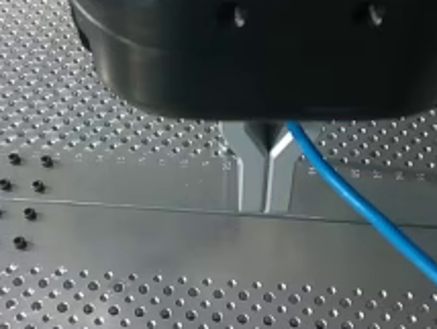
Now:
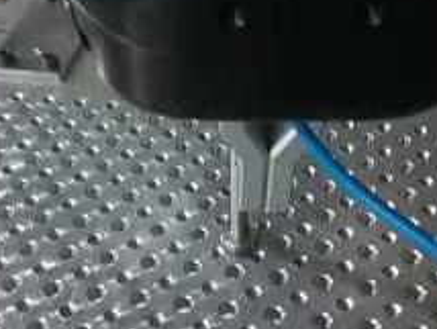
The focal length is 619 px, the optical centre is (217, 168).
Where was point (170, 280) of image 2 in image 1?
out of view
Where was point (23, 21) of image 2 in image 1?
out of view
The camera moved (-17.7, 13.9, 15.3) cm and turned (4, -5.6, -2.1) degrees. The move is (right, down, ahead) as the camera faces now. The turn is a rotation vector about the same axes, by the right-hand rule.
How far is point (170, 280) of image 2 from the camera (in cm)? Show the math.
Match in image 1: out of view, so can't triangulate
Estimated depth ~ 28.4 cm
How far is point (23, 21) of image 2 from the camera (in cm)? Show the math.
Match in image 1: out of view, so can't triangulate
Estimated depth ~ 43.3 cm
